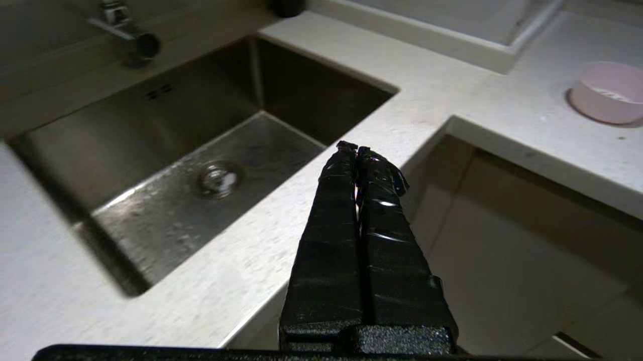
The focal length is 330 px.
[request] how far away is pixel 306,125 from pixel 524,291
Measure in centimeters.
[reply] About 60.1 cm, straight-line.
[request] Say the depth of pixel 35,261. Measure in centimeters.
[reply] I'd say 34.5 cm.
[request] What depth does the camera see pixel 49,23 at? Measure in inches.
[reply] Approximately 21.7 in.
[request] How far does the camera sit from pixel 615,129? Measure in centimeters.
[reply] It's about 48.7 cm away.
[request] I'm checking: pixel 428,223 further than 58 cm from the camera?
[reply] yep
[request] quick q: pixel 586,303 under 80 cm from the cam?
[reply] yep
